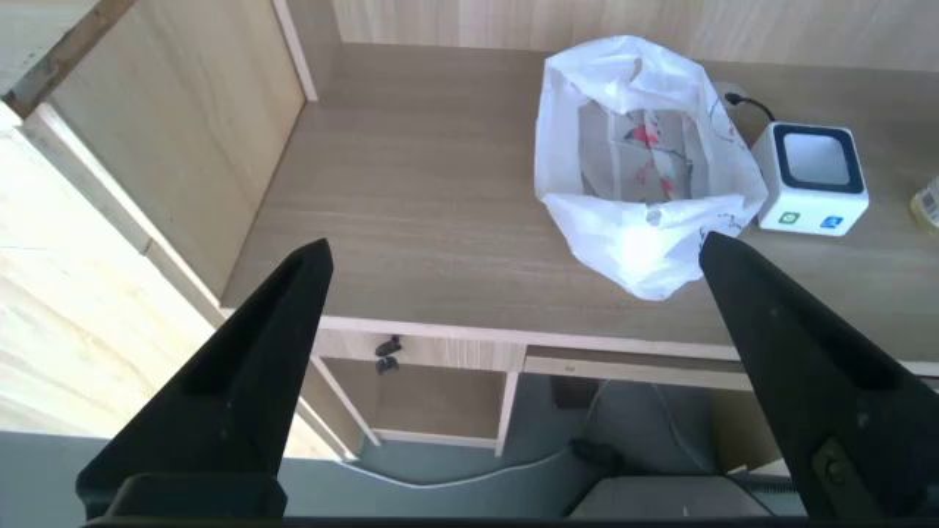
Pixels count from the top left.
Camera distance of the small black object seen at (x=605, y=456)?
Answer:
110.3 cm
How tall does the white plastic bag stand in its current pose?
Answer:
11.6 cm
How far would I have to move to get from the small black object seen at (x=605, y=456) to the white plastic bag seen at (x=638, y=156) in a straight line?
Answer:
75.1 cm
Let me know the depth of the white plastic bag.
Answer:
61.5 cm
